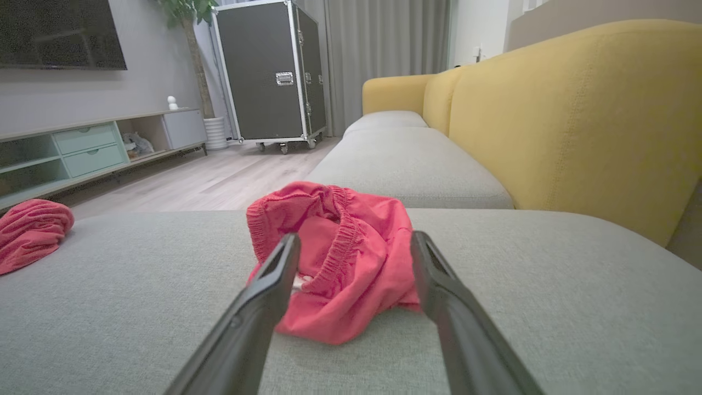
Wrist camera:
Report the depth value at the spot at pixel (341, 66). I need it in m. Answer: 3.347
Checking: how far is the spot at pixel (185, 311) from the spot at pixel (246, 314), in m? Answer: 0.243
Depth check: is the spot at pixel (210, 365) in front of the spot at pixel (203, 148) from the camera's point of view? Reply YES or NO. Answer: YES
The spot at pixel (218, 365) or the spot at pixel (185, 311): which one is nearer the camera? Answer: spot at pixel (218, 365)
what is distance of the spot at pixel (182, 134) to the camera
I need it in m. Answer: 2.565
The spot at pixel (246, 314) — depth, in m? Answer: 0.074
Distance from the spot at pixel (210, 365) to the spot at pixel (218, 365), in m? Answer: 0.002
